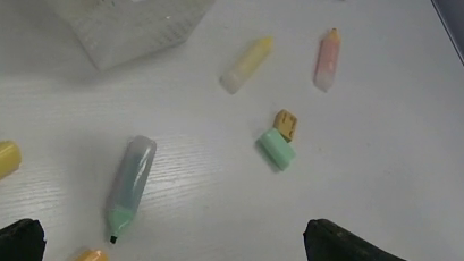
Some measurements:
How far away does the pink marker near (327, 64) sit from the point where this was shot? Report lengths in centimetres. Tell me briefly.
The pink marker near (327, 64) is at a depth of 56.4cm.
